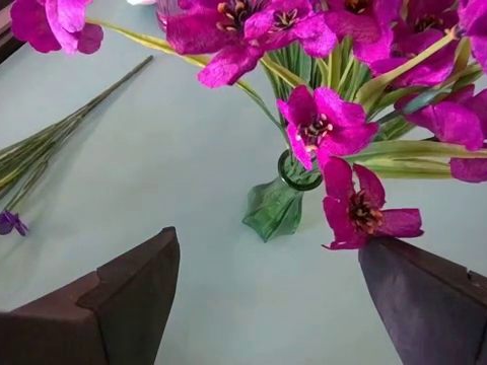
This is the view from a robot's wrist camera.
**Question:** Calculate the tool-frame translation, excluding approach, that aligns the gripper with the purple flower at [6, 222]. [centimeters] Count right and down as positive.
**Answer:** [-23, 8]

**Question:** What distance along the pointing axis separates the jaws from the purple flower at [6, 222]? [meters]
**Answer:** 0.18

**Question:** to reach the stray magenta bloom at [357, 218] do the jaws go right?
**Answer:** yes

